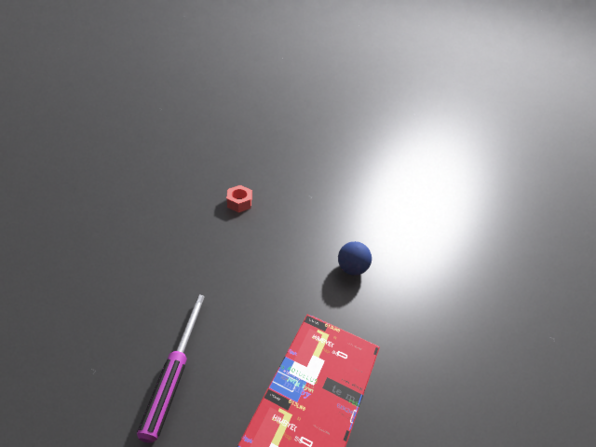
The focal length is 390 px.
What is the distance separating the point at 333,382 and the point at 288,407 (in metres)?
0.037

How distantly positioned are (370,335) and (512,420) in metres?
0.148

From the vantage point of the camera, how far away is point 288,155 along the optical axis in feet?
2.038

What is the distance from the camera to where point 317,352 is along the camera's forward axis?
0.293m

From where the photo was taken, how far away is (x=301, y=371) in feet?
0.924

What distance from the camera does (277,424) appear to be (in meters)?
0.255

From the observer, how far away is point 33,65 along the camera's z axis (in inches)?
29.81

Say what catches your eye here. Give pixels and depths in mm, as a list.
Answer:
- nut [239,194]: 536 mm
- ball [355,258]: 437 mm
- screwdriver [167,385]: 338 mm

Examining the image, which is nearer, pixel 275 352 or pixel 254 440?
pixel 254 440

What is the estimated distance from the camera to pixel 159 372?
364 millimetres

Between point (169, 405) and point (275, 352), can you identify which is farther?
point (275, 352)

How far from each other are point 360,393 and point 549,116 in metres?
0.780

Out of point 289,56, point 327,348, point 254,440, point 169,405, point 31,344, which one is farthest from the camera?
point 289,56

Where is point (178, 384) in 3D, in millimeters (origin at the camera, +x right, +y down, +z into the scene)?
(-108, 145, 348)

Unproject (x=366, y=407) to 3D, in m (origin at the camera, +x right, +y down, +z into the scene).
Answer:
(0.063, 0.170, 0.357)

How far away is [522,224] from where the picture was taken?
554mm

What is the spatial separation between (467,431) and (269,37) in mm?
920

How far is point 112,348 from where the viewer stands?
0.375 meters
